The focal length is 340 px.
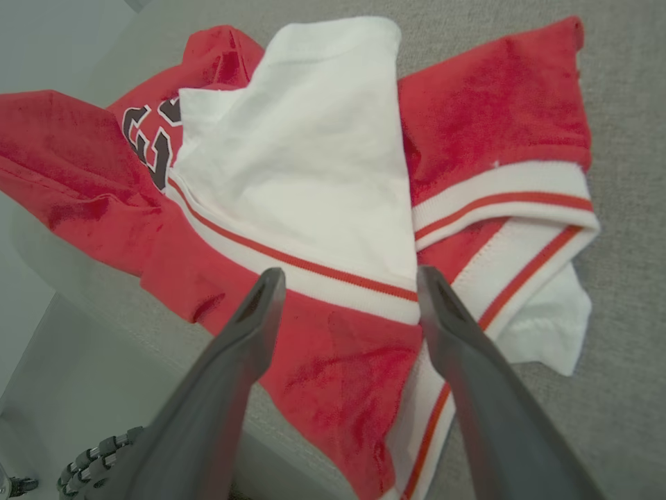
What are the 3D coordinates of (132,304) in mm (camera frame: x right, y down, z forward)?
(-167, 46, 286)

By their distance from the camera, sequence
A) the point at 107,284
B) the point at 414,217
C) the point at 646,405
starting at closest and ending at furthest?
the point at 646,405
the point at 414,217
the point at 107,284

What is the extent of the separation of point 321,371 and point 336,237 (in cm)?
5.4

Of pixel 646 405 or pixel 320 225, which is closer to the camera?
pixel 646 405

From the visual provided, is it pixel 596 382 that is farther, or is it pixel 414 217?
pixel 414 217

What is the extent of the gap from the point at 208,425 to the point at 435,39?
18.8 cm

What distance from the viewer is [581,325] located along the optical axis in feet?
0.34

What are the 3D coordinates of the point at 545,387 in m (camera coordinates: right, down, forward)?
(0.068, 0.044, 0.108)

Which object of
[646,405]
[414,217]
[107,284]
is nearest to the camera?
[646,405]

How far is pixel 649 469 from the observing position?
0.09 meters

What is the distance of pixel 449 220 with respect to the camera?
4.88 inches

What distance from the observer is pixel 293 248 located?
14.8 cm

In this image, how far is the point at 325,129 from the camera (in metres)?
0.14

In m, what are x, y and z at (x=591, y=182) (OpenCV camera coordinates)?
(0.087, -0.023, 0.112)

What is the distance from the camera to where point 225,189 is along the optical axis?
0.547ft

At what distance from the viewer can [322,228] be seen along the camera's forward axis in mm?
143

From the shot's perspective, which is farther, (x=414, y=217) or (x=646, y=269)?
(x=414, y=217)

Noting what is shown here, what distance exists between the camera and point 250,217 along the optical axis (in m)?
0.16

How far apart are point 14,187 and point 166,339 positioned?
0.14m

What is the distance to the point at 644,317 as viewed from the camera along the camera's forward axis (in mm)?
96

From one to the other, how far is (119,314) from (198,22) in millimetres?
317

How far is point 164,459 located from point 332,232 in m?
0.10

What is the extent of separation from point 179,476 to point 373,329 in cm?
8.3
